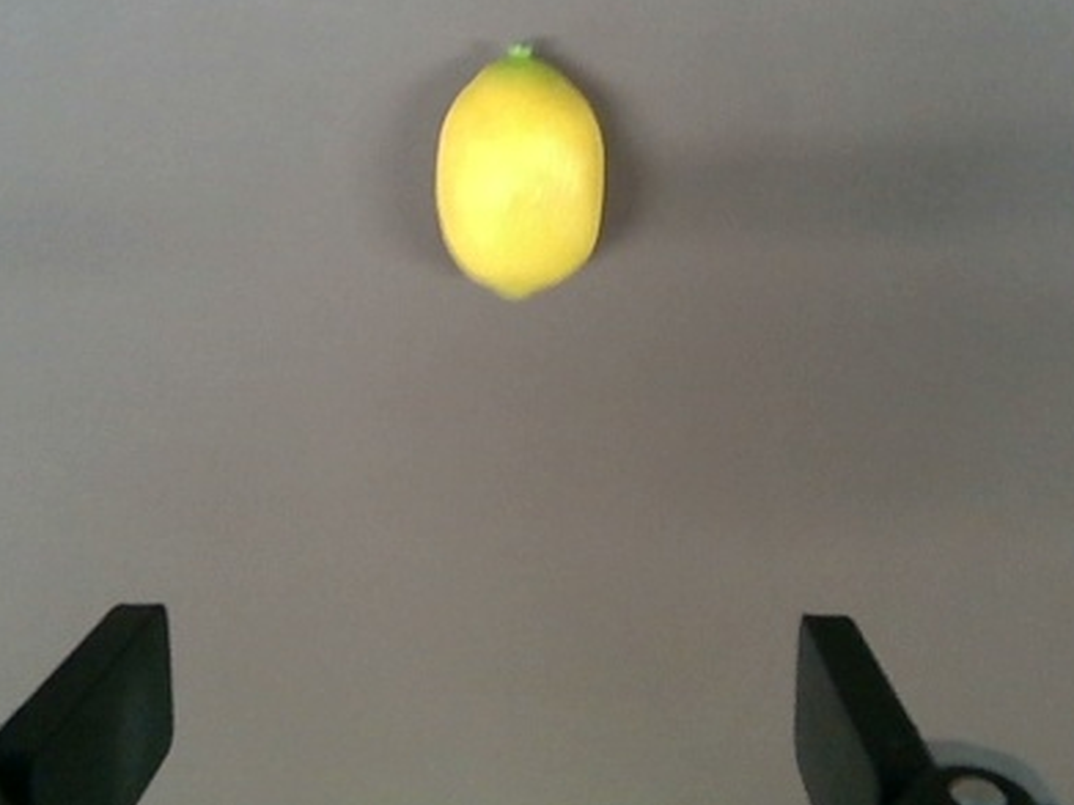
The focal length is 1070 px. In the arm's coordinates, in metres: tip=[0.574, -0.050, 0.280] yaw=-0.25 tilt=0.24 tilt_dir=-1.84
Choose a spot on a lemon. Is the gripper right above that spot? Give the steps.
Lemon: at (520, 174)
Spot straight below the gripper: (525, 228)
Error right in the image ≈ -0.001 m
Error up in the image ≈ 0.019 m
Image right, in the arm's axes = (cos(yaw), sin(yaw)) = (cos(-0.25), sin(-0.25)) = (0.969, -0.247)
Image up, in the arm's axes = (-sin(yaw), cos(yaw)) = (0.247, 0.969)
Move = error right × image right + error up × image up = -0.001 × (0.969, -0.247) + 0.019 × (0.247, 0.969) = (0.004, 0.019) m
New position = tip + move = (0.574, -0.050) + (0.004, 0.019) = (0.578, -0.031) m
Length of the move = √(0.004² + 0.019²) = 0.019 m
Lined up (within 0.02 m)? 0.019 < 0.02, so yes
